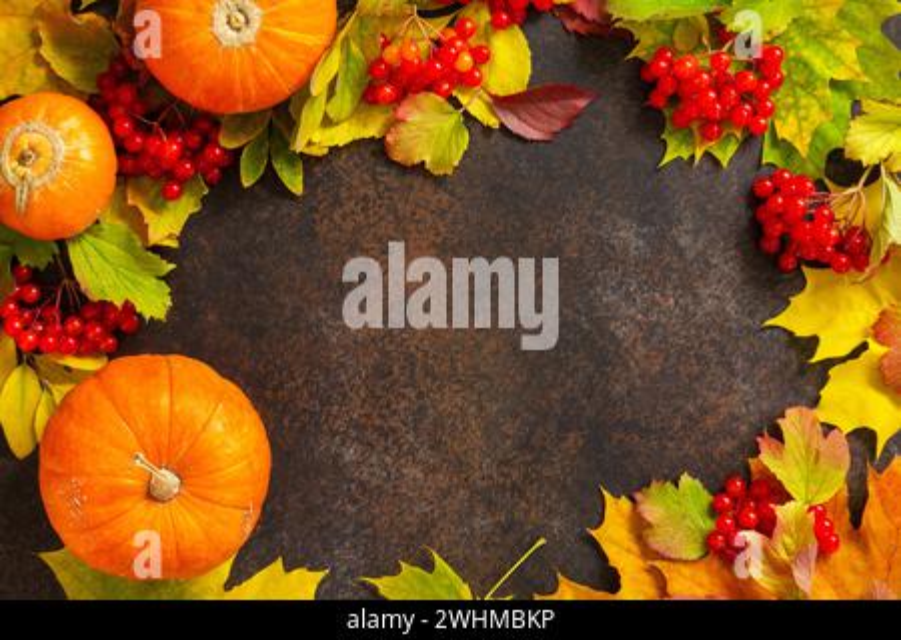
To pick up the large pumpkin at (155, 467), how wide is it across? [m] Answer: 0.123
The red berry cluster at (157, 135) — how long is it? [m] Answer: 0.087
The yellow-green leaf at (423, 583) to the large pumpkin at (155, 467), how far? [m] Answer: 0.172
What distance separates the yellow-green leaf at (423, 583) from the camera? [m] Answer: 0.916
